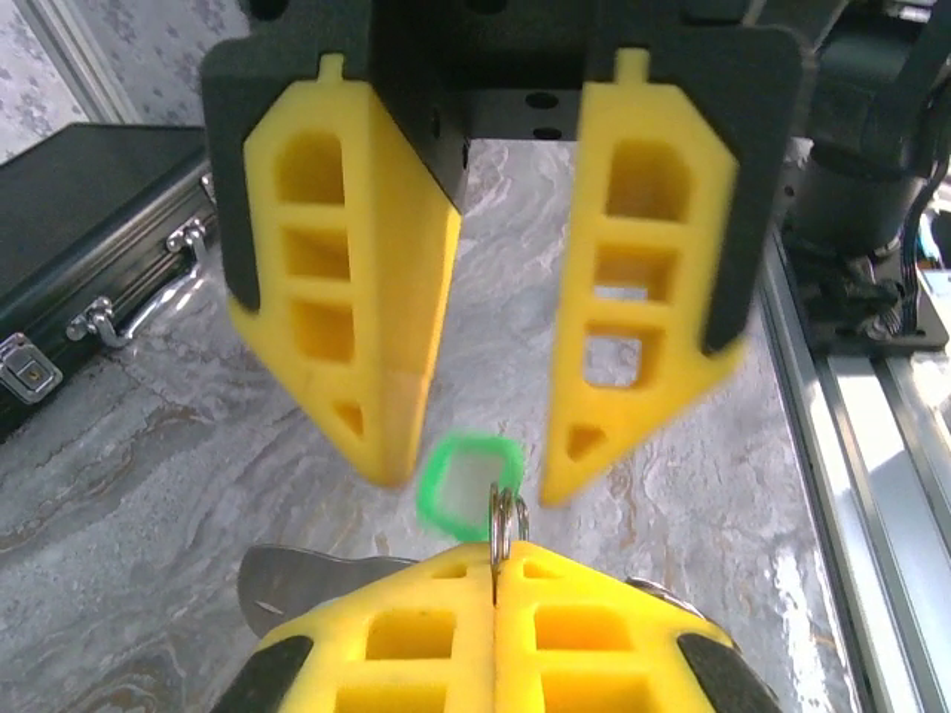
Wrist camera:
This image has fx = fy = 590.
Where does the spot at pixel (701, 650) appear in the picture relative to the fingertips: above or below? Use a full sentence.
The spot at pixel (701, 650) appears below the fingertips in the picture.
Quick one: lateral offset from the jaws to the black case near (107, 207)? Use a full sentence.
The off-center distance of the black case from the gripper centerline is 271mm to the left.
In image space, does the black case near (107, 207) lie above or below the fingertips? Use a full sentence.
In the shot, the black case near (107, 207) is above the fingertips.
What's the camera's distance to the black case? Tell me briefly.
The depth of the black case is 409mm.
